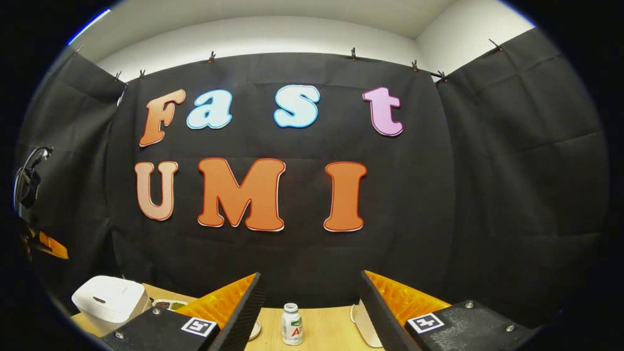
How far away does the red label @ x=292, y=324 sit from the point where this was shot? 38.1 cm
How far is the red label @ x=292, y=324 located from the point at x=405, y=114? 103.8 cm
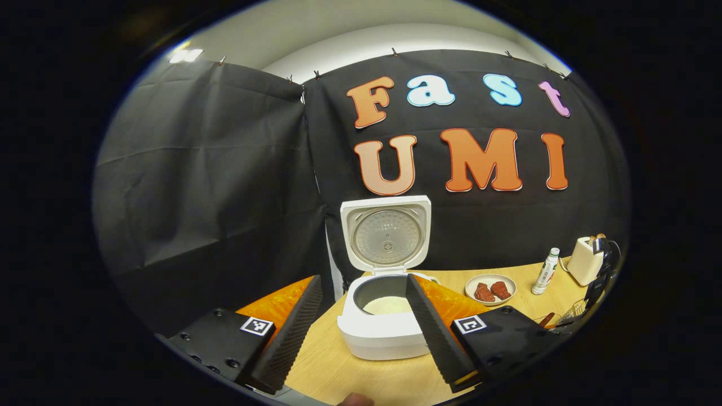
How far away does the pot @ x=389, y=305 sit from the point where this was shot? 46.3 cm
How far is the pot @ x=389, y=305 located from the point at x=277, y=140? 97.1 cm
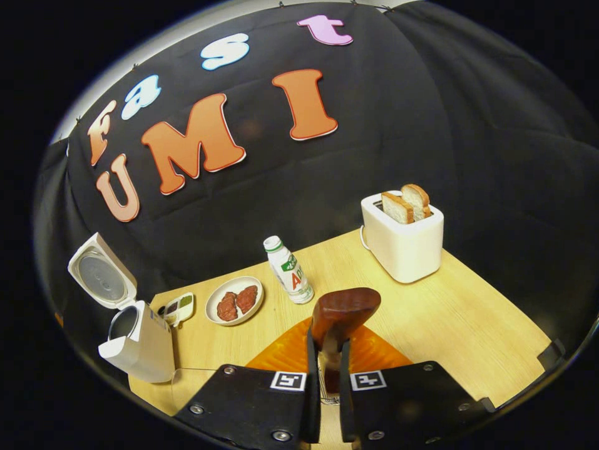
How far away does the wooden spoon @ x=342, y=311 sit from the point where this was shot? 8.0 cm
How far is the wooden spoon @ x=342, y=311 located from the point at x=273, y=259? 33.3 cm
